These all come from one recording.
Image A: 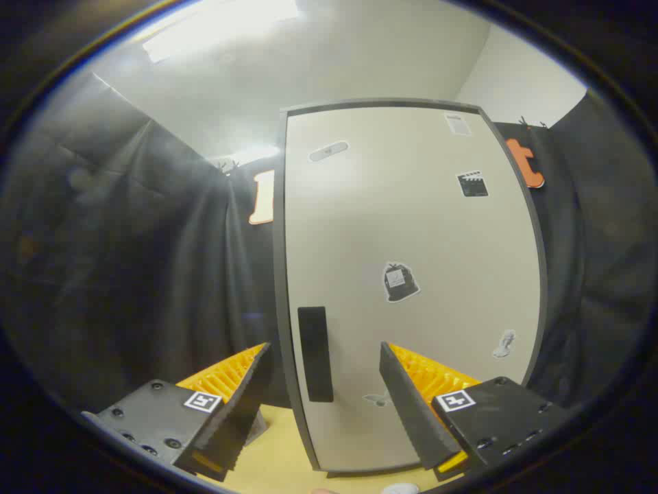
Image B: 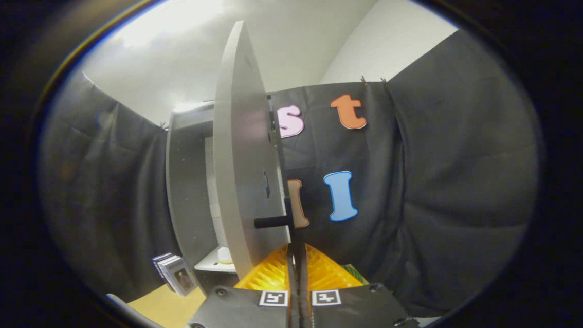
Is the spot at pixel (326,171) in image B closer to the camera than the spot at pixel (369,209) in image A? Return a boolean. False
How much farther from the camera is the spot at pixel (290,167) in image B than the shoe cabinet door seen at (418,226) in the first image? 759 mm
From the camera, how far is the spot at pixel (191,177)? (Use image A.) 699 mm
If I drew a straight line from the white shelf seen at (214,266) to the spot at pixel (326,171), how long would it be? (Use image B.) 770 mm
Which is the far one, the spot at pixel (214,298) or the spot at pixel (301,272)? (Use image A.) The spot at pixel (214,298)
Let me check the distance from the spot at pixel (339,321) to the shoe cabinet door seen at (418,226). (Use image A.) 136 mm
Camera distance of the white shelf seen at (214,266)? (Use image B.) 415 mm
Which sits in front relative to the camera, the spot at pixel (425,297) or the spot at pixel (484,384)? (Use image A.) The spot at pixel (484,384)
